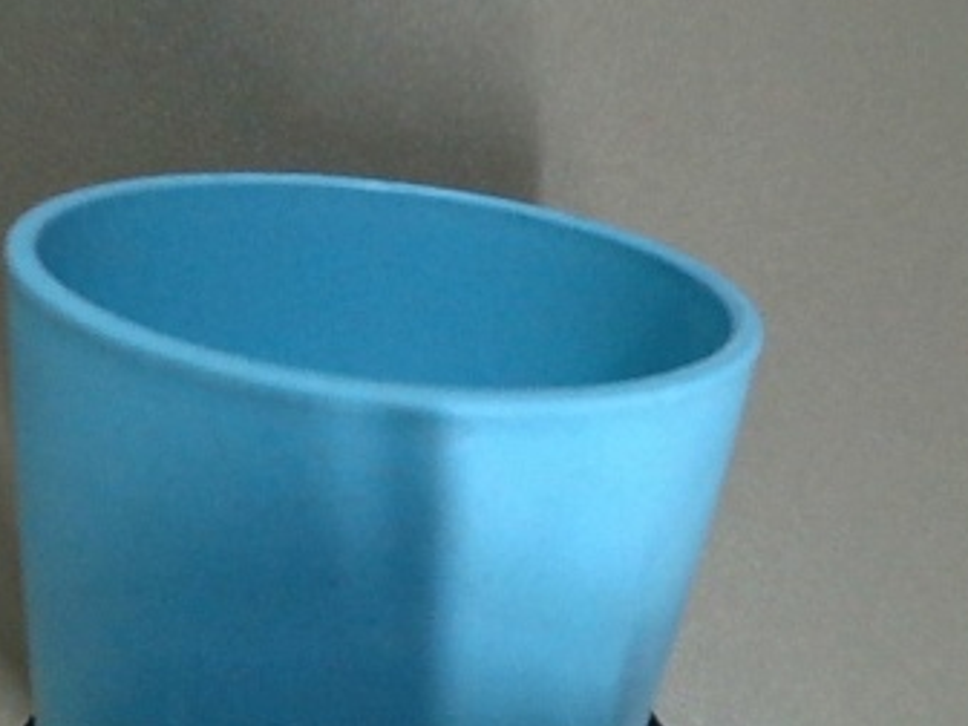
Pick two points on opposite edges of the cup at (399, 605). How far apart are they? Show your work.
Real size ≈ 6.9 cm
Endpoints: (27, 605), (681, 605)
Size in pixels = 681 − 27 = 654 px
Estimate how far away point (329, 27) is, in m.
0.165
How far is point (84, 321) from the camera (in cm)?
9.5
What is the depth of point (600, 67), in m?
0.172
